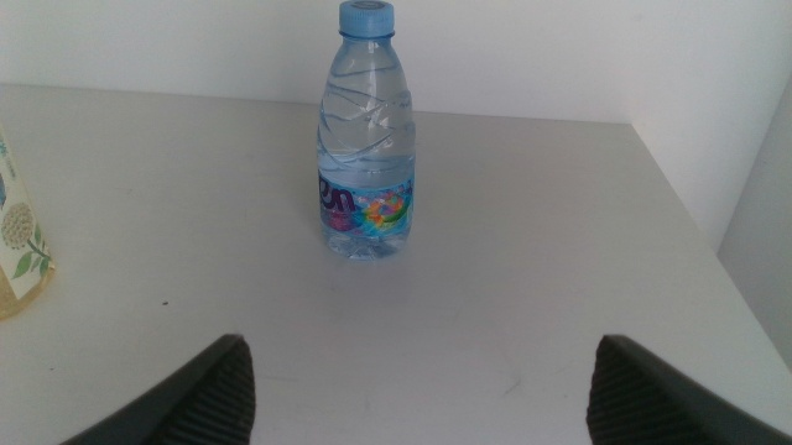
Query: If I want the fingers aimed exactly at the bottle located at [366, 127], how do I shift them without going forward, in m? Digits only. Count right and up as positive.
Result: (-0.024, +0.011)
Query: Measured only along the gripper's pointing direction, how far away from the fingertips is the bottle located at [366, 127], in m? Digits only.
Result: 0.237
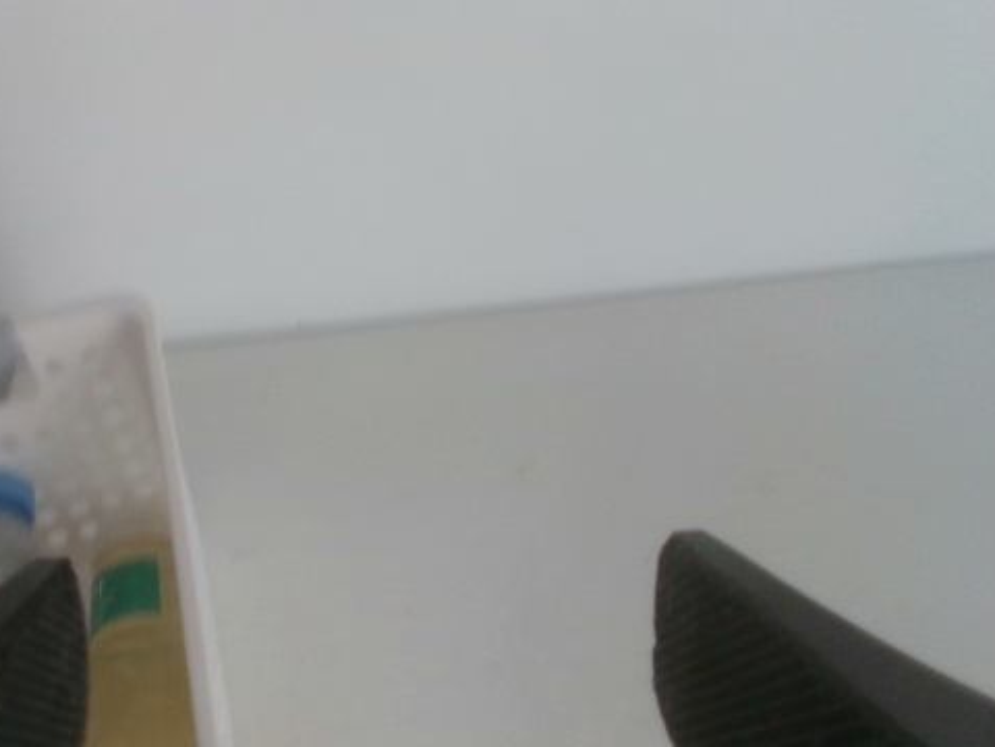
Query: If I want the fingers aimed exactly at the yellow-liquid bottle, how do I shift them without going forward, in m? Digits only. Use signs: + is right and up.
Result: (-0.085, -0.182)
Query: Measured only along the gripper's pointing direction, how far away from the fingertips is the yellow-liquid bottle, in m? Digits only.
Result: 0.186
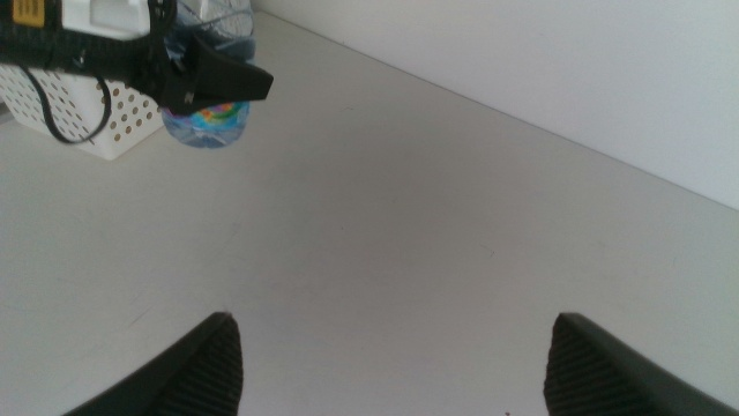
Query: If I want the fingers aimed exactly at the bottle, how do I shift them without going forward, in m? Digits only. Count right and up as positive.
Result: (-0.101, +0.071)
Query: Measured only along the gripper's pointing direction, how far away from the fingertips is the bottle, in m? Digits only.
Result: 0.240
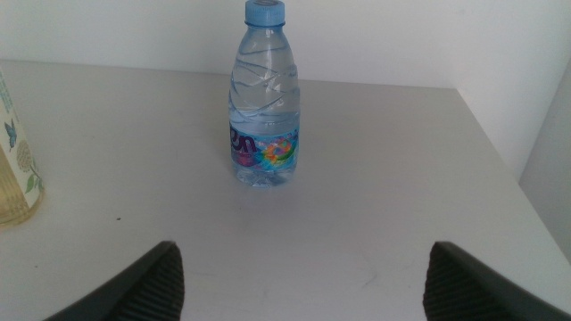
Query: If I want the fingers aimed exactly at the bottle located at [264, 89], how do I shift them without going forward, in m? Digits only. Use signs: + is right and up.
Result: (-0.024, +0.013)
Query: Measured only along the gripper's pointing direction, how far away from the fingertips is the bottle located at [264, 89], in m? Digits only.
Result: 0.236
